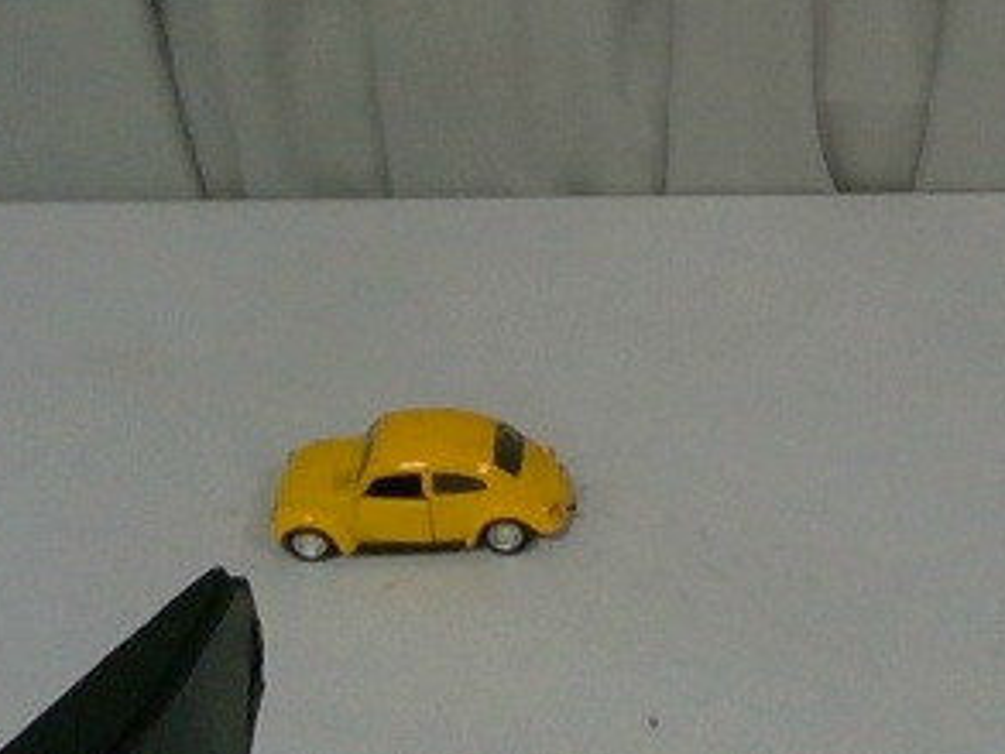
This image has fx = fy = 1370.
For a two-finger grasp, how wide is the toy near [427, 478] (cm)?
Around 4.4 cm

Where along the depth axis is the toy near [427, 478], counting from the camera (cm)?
Around 43.0 cm

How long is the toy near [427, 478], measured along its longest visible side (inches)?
Around 3.7 in

